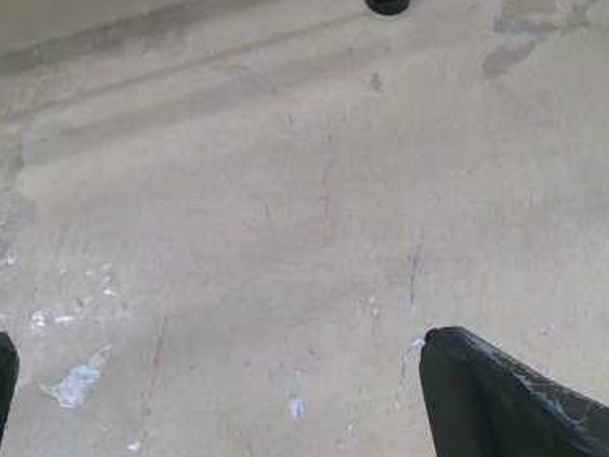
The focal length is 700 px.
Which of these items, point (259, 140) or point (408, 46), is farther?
point (408, 46)

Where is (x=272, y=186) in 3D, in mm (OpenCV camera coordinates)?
(-15, -19, 311)

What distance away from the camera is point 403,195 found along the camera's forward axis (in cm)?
31.2

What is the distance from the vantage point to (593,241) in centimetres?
30.7

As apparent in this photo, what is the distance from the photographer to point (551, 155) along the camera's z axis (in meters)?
0.324

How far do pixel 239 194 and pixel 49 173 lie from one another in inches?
3.43

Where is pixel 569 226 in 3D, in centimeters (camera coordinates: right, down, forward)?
(11.4, -0.1, 30.9)

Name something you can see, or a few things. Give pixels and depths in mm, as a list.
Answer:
- scuffed tan table (249, 187): 311 mm

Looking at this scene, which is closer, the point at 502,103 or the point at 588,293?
the point at 588,293

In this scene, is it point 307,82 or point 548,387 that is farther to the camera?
point 307,82

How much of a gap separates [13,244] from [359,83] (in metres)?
0.175

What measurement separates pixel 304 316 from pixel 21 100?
0.170 m

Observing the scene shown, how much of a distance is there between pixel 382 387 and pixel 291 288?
54mm

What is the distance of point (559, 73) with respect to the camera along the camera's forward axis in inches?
13.48

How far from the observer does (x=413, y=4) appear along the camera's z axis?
357 millimetres

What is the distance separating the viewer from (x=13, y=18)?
265 millimetres

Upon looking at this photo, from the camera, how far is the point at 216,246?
29.9 centimetres

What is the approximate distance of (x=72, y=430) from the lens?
0.265 metres
